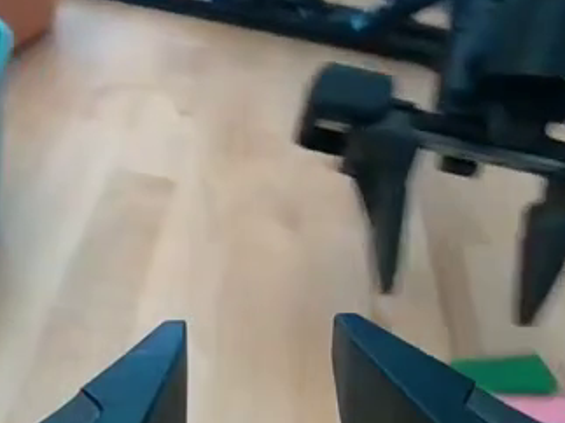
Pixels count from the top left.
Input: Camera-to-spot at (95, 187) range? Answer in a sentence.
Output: The camera's distance to the spot at (95, 187) comes out to 38.4 cm.
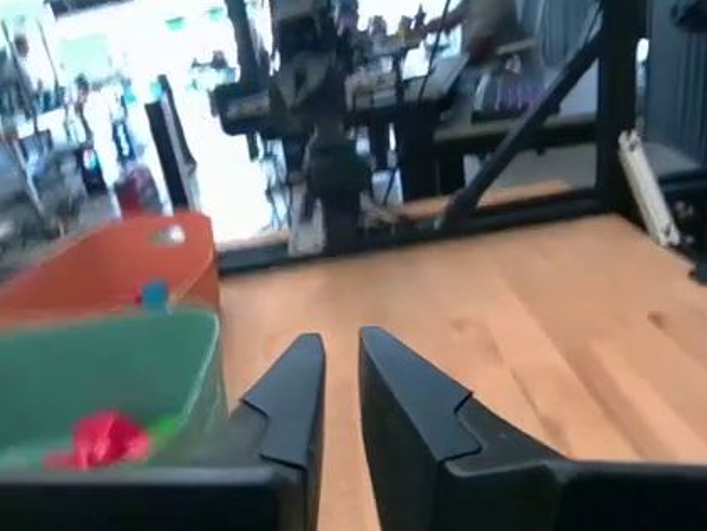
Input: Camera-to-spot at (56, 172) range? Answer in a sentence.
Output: The camera's distance to the spot at (56, 172) comes out to 401.0 cm.
